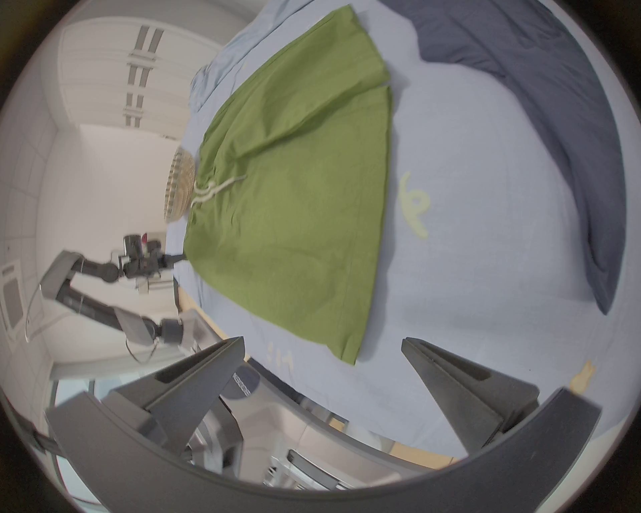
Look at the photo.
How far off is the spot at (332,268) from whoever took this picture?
16 cm.

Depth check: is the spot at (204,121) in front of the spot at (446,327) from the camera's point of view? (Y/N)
N.

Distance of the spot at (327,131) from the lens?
16 cm.

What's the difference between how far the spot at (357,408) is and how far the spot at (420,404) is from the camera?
3 cm.

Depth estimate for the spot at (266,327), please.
22 cm.

